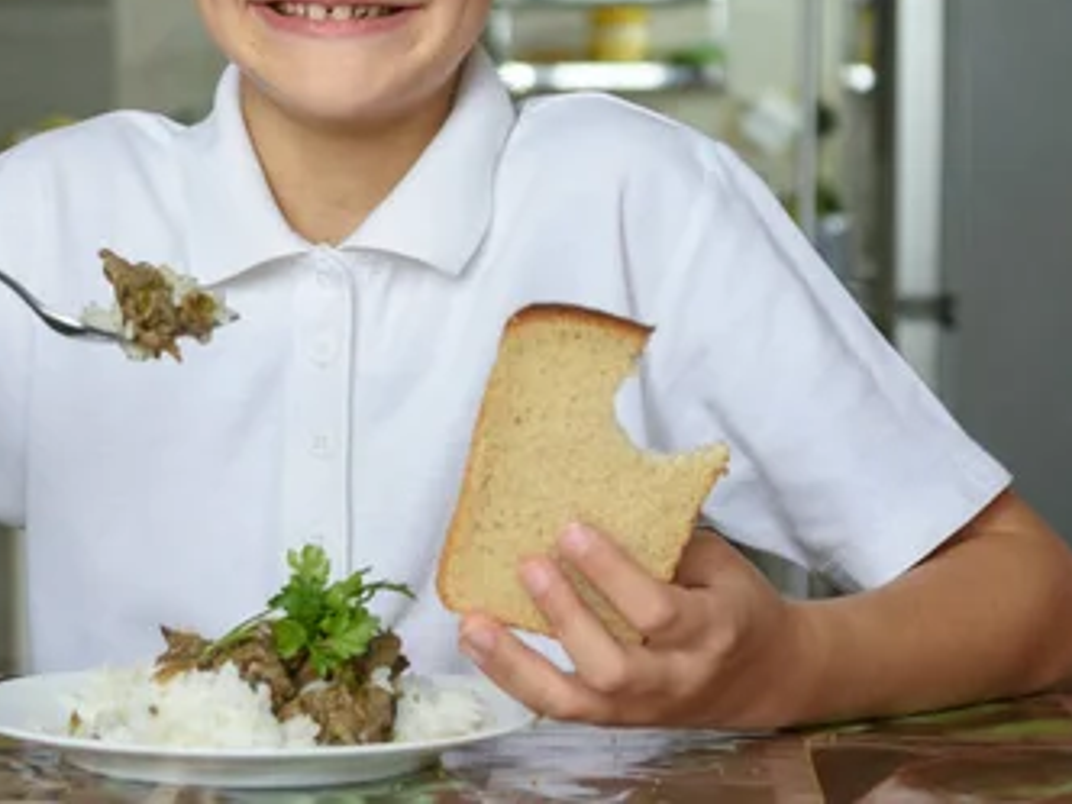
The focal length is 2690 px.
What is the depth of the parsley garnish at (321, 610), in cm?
100.9
